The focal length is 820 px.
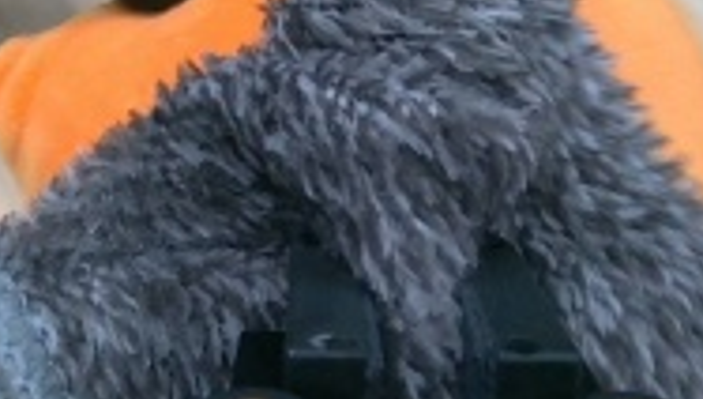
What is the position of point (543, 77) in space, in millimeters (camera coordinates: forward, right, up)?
(92, 21, 13)

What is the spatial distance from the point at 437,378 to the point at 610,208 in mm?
29

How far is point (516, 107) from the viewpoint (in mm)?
90

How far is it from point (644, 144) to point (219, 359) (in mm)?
55

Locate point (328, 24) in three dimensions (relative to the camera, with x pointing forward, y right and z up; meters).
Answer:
(0.092, -0.003, 0.019)

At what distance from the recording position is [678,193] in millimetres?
97

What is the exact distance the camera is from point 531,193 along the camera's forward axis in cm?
9.4

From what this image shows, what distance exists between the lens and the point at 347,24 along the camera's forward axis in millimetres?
91

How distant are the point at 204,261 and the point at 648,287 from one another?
0.166 ft

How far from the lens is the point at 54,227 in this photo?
95 millimetres

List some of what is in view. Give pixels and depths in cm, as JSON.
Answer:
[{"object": "grey sock", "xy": [422, 95], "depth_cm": 8.8}]

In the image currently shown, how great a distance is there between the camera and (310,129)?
3.47 inches

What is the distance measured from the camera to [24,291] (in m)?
0.090

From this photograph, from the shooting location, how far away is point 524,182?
0.296 feet

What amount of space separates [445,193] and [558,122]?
16mm
